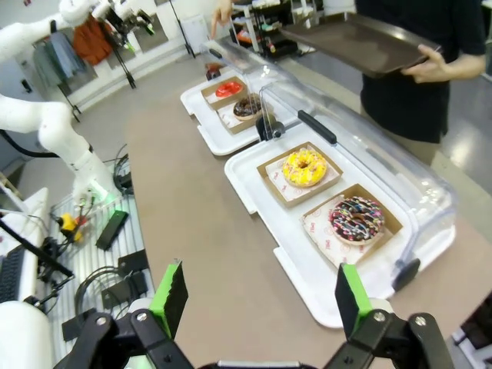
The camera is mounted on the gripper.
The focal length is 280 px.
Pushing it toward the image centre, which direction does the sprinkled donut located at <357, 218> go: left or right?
Left.
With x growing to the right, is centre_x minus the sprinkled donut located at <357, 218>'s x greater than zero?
No.
